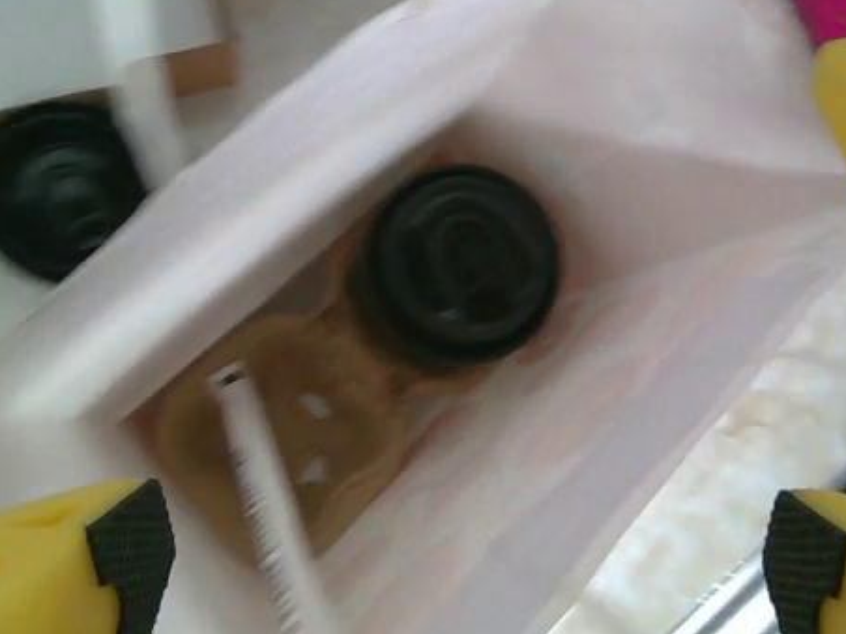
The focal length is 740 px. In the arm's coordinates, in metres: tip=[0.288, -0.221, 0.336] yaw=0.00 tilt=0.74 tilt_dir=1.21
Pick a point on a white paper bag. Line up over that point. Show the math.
White paper bag: at (682, 171)
Spot straight below the gripper: (283, 446)
Offset right in the image ≈ 0.118 m
Offset up in the image ≈ 0.100 m
Image right, in the arm's axes = (cos(yaw), sin(yaw)) = (cos(0.00), sin(0.00)) = (1.000, 0.000)
Image up, in the arm's axes = (-sin(yaw), cos(yaw)) = (0.000, 1.000)
Move = offset right · image right + offset up · image up = 0.118 · (1.000, 0.000) + 0.100 · (0.000, 1.000) = (0.118, 0.100) m
New position = tip + move = (0.288, -0.221) + (0.118, 0.100) = (0.406, -0.121) m
Length of the move = √(0.118² + 0.100²) = 0.155 m
Lined up to begin with (within 0.02 m)? 0.155 ≥ 0.02, so no
